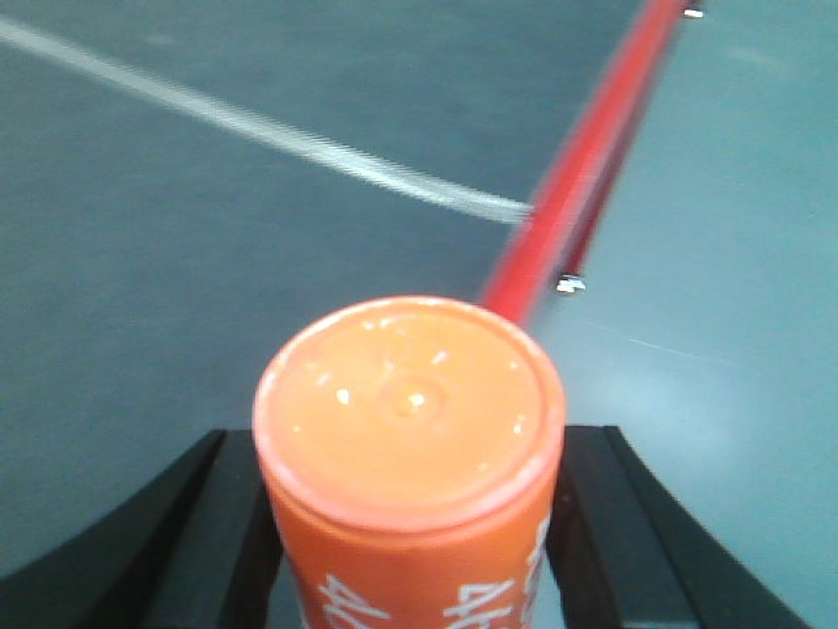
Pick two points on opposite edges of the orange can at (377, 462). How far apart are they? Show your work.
Physical size ≈ 4.2 cm
Endpoints: (258, 462), (559, 462)
Size in the image = 559 − 258 = 301 px
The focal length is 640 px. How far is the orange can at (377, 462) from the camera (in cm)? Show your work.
Distance from the camera = focal length × physical size ÷ size in the image = 640 × 4.2 ÷ 301 = 8.9 cm
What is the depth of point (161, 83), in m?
0.703
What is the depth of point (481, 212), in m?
0.588
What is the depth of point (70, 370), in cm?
46.0
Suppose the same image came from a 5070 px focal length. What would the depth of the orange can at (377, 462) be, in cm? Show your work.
Distance from the camera = focal length × physical size ÷ size in the image = 5070 × 4.2 ÷ 301 = 70.7 cm
